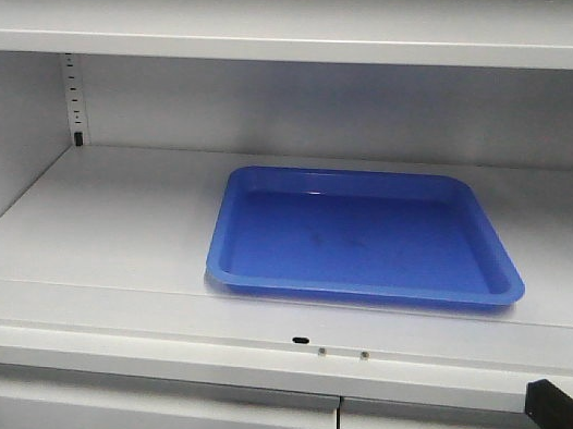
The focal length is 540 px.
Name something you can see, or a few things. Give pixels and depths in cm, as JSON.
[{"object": "blue plastic tray", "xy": [377, 234], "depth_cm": 67.8}]
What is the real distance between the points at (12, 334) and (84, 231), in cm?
17.6
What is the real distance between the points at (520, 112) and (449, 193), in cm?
20.0
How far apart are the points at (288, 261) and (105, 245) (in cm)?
22.8
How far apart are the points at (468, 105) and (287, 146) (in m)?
0.30
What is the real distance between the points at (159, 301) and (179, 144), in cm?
39.8
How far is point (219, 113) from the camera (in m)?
0.90
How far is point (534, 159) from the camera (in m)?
0.86
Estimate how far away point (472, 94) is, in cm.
83.9
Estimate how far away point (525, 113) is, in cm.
83.4
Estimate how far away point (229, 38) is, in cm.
47.4
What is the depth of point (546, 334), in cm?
53.1
